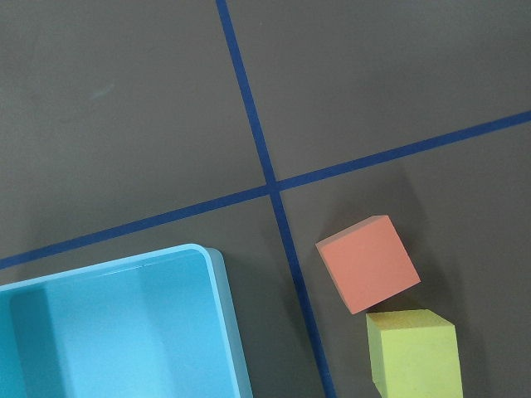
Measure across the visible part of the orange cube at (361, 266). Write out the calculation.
Actual size ≈ 6.4 cm
Opposite edges: (332, 281), (403, 245)
Size in the image = √((403 − 332)² + (281 − 245)²) = 80 px
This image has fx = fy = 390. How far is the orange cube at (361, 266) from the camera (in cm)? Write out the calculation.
Distance = focal length × actual size ÷ size in the image = 390 × 6.4 ÷ 80 = 31.2 cm
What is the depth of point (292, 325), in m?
0.371
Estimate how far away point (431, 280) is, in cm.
36.7
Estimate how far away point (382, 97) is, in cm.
37.8
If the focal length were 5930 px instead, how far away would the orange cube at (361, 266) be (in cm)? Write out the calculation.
Distance = focal length × actual size ÷ size in the image = 5930 × 6.4 ÷ 80 = 474.4 cm
